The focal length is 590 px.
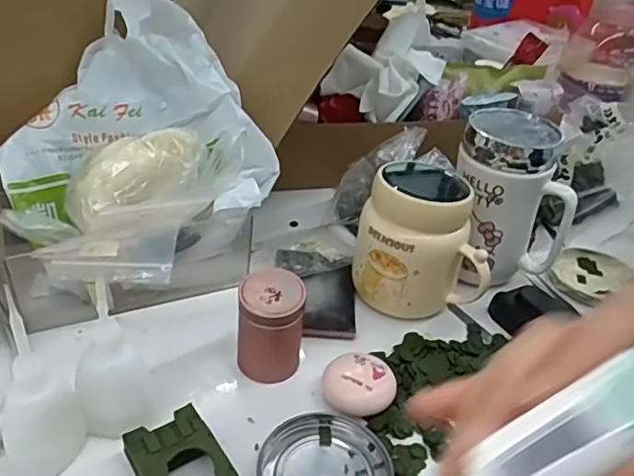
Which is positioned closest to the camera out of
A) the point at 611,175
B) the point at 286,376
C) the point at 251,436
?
the point at 251,436

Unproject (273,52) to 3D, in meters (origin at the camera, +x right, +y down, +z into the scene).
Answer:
(-0.040, -0.171, 0.546)

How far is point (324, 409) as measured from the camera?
0.391 m

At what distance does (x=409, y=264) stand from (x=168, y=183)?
0.184 metres

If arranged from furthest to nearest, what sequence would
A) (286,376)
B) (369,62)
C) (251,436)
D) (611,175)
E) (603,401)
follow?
(611,175) > (369,62) > (286,376) > (251,436) > (603,401)

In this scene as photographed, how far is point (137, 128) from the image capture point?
0.490 m

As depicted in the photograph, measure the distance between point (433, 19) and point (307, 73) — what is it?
90.3 cm

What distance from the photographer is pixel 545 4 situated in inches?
37.91

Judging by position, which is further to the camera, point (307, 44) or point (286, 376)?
point (307, 44)

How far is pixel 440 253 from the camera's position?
0.444 m

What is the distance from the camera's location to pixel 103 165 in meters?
0.410

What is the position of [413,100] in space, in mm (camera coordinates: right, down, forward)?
(100, -143, 615)

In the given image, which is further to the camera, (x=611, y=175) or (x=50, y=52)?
(x=611, y=175)

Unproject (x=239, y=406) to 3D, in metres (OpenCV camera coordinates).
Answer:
(-0.052, 0.113, 0.398)

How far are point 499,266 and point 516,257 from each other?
17mm

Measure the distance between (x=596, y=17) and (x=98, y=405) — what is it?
78.1cm

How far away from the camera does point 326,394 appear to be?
39.7 centimetres

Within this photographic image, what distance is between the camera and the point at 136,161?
41.1 centimetres

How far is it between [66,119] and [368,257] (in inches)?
10.08

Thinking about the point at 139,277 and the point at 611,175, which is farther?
the point at 611,175

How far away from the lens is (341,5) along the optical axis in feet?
1.614

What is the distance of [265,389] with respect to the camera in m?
0.411

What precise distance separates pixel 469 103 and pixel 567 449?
1.786ft
